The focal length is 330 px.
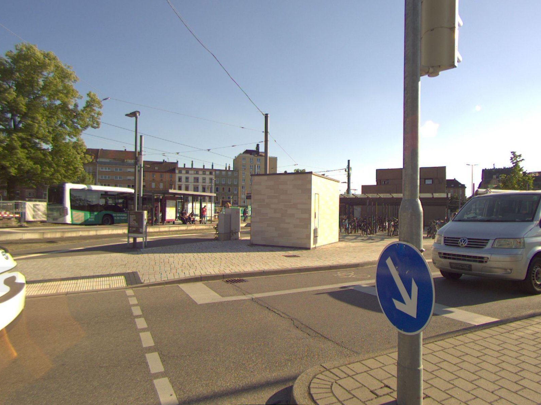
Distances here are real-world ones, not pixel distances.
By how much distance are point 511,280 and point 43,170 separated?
145 feet

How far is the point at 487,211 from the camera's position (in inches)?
329

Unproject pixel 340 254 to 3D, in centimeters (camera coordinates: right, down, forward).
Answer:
(217, 157, 1029)

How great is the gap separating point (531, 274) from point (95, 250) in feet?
36.5

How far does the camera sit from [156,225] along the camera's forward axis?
24.8 metres

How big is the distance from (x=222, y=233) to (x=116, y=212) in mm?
16197

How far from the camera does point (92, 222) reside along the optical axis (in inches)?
977

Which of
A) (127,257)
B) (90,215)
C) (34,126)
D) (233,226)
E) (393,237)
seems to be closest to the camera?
(393,237)

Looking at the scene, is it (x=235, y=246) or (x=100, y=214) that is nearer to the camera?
(x=235, y=246)

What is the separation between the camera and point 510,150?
79.7 ft

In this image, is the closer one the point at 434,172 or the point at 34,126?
the point at 34,126

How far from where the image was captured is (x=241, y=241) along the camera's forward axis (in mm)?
14076

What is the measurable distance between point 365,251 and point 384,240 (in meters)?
9.08

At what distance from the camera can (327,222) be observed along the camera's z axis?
14.8 meters

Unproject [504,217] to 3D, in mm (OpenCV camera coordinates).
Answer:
(4731, 299, 6679)

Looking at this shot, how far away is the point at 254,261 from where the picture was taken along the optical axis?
8.83 m

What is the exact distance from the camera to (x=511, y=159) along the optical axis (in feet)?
80.2

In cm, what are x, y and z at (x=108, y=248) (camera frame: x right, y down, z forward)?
(-526, 143, 1085)

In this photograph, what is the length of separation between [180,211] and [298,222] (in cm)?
1931

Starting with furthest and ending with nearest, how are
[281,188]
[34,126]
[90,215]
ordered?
[34,126], [90,215], [281,188]

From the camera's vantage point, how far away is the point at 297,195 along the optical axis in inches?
511

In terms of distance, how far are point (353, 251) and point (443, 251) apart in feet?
13.9

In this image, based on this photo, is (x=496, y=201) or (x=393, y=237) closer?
(x=393, y=237)
